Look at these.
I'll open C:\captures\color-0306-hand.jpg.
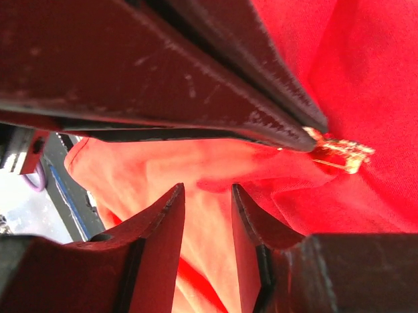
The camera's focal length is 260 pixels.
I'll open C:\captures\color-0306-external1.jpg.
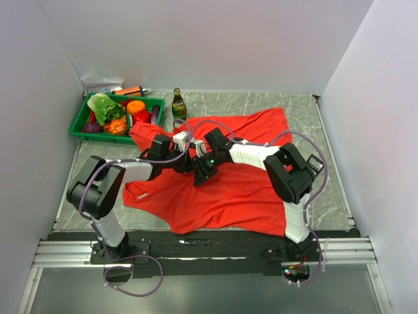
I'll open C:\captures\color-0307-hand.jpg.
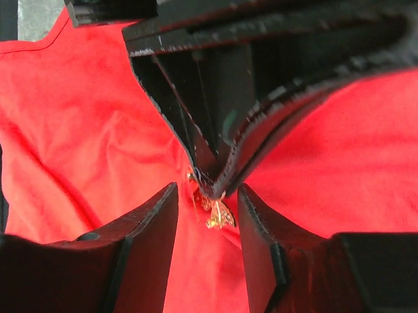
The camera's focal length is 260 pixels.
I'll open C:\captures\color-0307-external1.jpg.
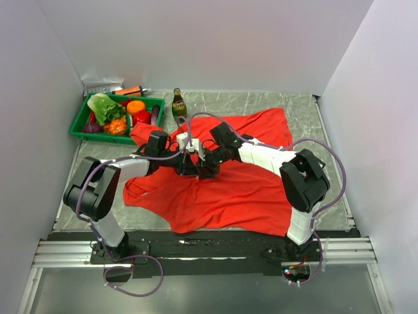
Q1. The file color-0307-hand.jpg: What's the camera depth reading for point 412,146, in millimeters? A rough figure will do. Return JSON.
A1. {"answer_mm": 187}

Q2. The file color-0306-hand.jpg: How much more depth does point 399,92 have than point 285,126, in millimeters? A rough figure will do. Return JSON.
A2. {"answer_mm": 25}

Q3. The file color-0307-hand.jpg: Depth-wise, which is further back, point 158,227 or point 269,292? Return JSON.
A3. {"answer": "point 158,227"}

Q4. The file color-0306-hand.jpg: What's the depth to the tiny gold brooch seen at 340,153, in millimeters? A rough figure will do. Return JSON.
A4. {"answer_mm": 96}

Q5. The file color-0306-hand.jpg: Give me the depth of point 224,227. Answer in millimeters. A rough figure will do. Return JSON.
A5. {"answer_mm": 180}

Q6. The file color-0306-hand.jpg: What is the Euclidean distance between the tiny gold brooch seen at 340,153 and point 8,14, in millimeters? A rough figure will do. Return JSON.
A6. {"answer_mm": 98}

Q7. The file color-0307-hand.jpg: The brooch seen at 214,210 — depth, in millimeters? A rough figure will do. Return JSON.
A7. {"answer_mm": 149}

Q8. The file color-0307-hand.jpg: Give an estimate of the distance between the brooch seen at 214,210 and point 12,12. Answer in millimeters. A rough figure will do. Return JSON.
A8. {"answer_mm": 262}

